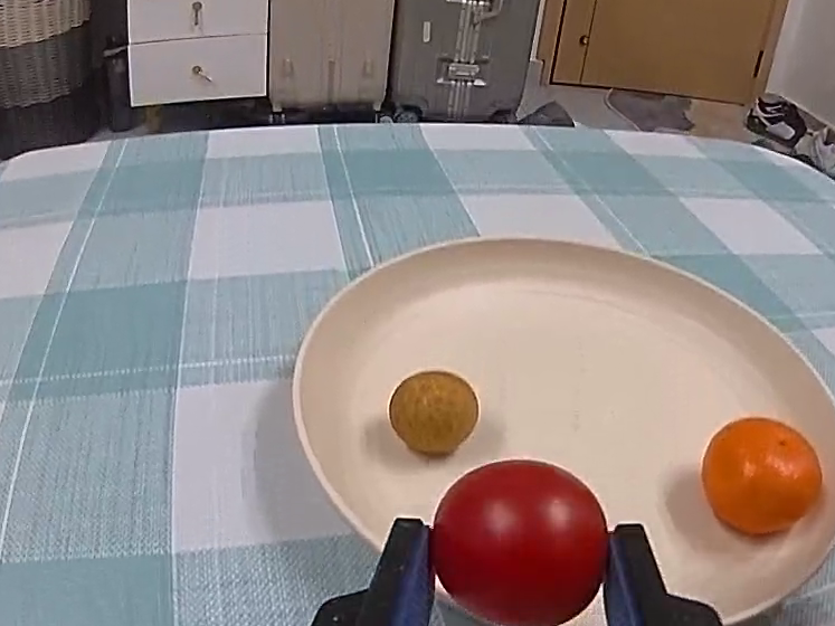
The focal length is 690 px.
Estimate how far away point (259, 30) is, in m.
1.735
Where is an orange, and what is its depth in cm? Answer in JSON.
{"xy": [762, 472], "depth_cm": 23.4}
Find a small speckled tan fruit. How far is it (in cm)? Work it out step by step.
Pixel: (434, 411)
Endpoints: (403, 441), (465, 380)
Size in the image = sqrt((465 - 403)^2 + (441 - 380)^2) = 87 px
True size: about 3.2 cm
Distance = focal length * true size / size in the image = 690 * 3.2 / 87 = 25.4 cm
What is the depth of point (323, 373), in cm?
25.9
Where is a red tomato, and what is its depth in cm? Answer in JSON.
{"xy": [521, 542], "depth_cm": 11.3}
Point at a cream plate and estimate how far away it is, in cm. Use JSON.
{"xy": [601, 361], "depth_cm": 31.7}
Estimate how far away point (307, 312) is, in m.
0.322
